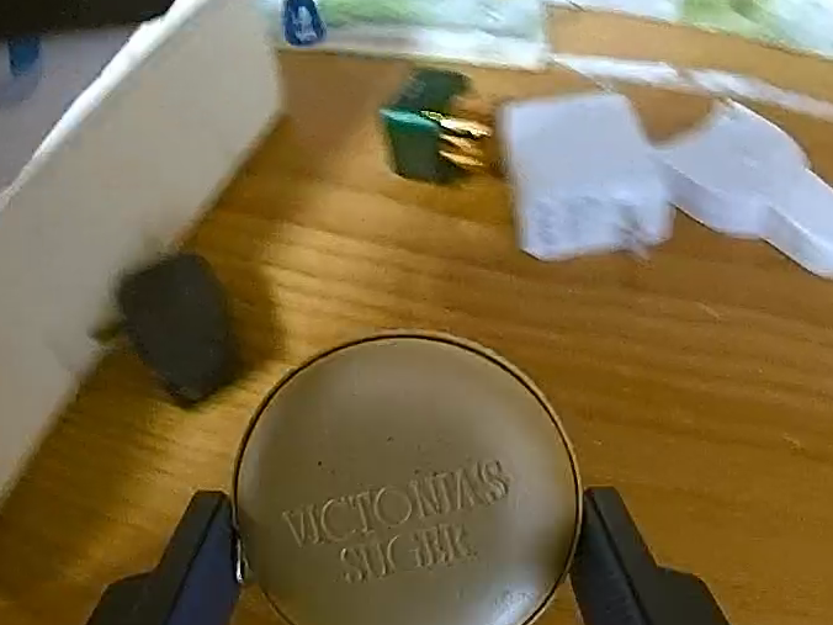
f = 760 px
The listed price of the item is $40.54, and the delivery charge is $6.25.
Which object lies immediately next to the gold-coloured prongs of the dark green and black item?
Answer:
A white block-like object
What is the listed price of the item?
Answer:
The listed price of the item is $40.54.
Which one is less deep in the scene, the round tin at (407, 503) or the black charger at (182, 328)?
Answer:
The round tin
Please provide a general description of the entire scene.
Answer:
A gripper with dark jaws grasps a round, brownish-gold item above a wood-grain surface. A dark object lies beside a pale, upright panel on the left, while a dark green and black item with gold-coloured prongs and some white objects lie farther back. Pale green and white material is partly visible along the top edge.
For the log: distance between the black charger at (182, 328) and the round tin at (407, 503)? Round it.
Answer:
7 inches
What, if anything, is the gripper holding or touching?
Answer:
The gripper is holding a round, brownish-gold case with embossed lettering on its top.
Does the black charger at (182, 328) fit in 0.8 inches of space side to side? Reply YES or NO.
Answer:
NO
